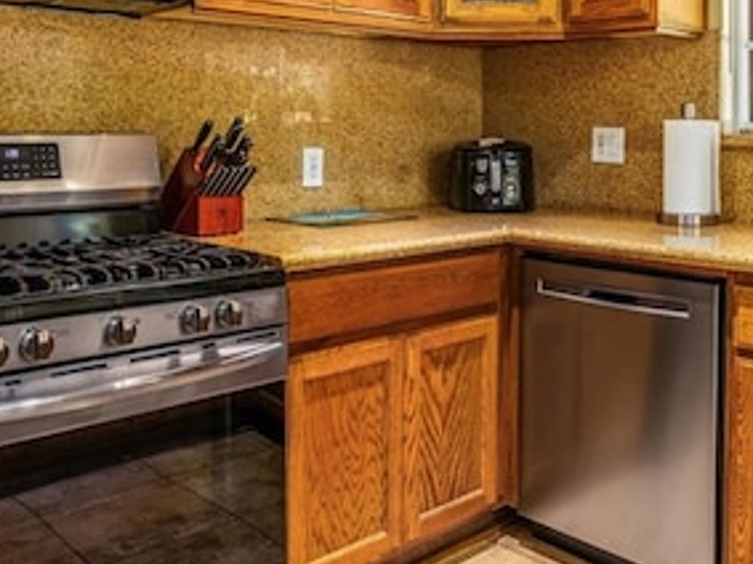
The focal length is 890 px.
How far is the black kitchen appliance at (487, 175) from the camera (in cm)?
284.0
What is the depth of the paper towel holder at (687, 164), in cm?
246.7
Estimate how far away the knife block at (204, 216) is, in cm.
222.5
